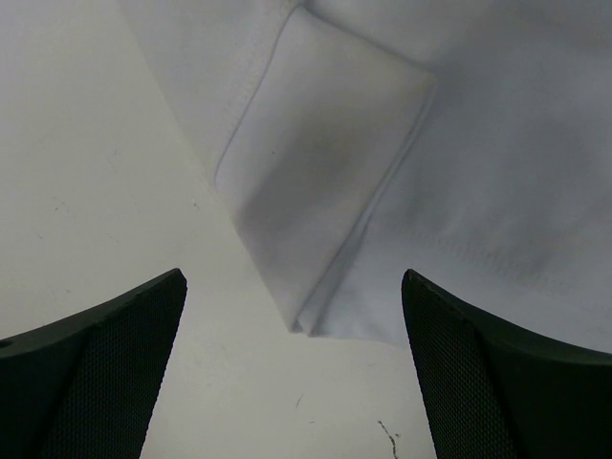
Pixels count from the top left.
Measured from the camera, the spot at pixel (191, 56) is 6.9 inches away.
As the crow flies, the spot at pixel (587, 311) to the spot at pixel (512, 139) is 3.6 inches.
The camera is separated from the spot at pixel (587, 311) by 6.9 inches.
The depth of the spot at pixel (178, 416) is 11.9 inches.
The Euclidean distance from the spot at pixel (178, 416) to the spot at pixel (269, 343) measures 5.0 inches.
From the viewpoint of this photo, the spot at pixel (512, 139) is 6.0 inches away.
